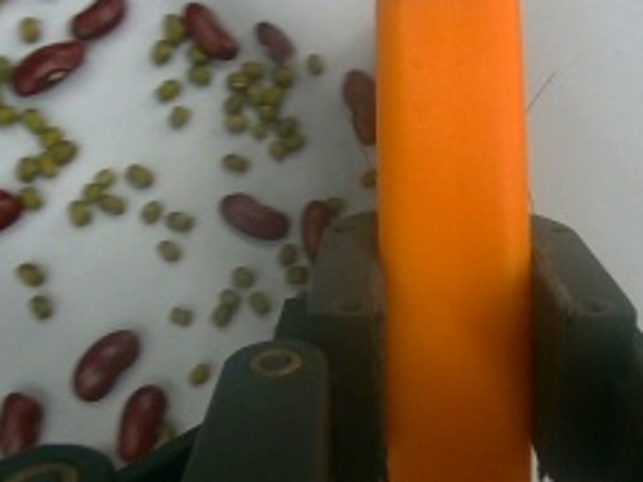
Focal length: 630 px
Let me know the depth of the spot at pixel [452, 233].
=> 0.074 metres
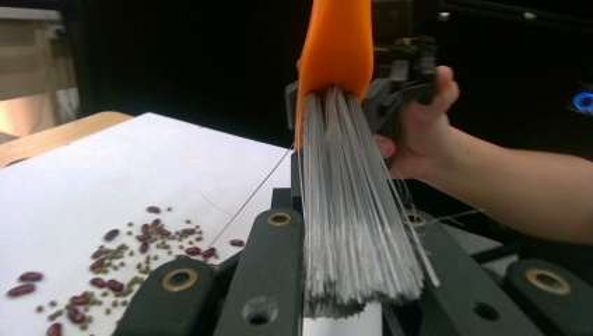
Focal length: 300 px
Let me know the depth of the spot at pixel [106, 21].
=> 1.210 metres
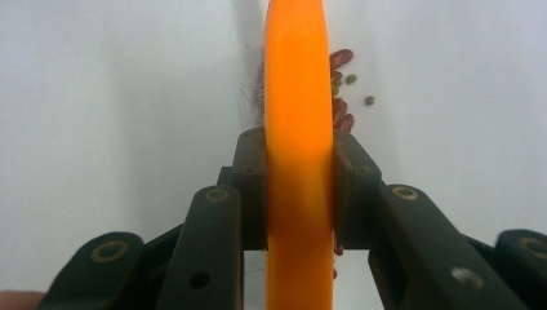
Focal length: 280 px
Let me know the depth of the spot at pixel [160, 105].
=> 0.159 metres
